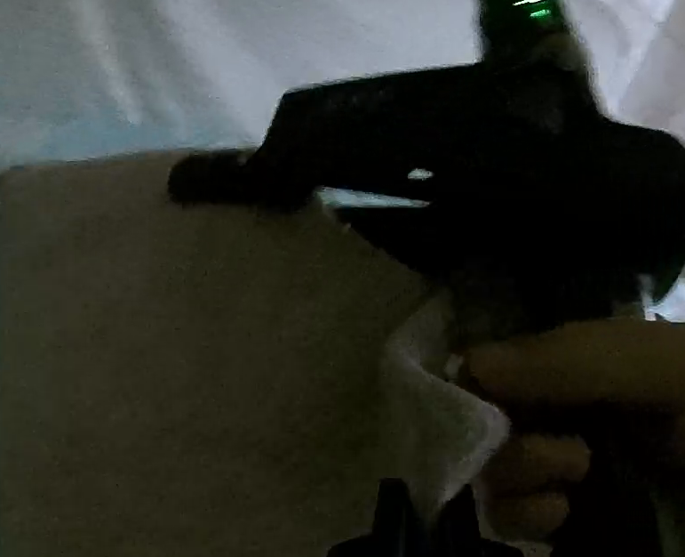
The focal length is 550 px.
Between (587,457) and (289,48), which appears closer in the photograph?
(587,457)

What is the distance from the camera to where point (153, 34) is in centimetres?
41.2

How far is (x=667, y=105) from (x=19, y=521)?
4.753 ft

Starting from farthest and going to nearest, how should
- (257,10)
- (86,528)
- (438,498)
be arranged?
1. (257,10)
2. (86,528)
3. (438,498)

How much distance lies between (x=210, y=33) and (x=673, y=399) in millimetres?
454

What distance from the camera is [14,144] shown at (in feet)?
1.177

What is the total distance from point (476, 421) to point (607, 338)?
3.8cm

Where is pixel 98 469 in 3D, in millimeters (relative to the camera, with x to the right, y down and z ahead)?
(-90, 64, 175)

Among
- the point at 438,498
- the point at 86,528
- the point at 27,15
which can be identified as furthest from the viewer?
the point at 27,15

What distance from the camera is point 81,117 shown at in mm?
416

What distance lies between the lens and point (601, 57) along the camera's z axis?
77.8 cm

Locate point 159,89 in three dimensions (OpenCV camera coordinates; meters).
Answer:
(-0.161, -0.166, 0.442)

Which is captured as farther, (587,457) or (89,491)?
(89,491)

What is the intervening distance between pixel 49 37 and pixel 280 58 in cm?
21.3

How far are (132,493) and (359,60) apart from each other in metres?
0.477

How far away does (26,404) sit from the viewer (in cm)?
19.6

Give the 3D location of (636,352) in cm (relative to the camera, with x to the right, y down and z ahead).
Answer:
(6.6, 1.6, 11.1)

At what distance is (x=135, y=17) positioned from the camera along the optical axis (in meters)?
0.395

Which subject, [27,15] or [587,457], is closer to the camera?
[587,457]

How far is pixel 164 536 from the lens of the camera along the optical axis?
157 millimetres

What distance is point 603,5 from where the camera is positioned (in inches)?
29.22

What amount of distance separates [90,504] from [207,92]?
388 millimetres

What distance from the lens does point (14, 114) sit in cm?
37.9
